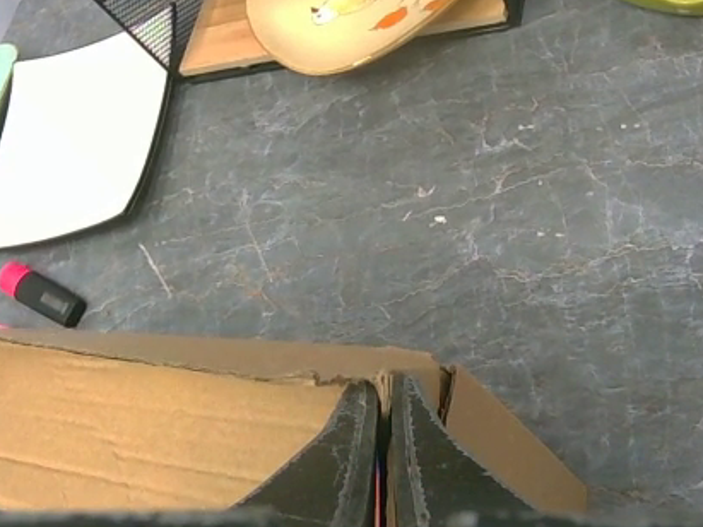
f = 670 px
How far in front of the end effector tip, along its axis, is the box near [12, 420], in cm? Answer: 4.1 centimeters
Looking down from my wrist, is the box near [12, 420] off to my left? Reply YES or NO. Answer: YES
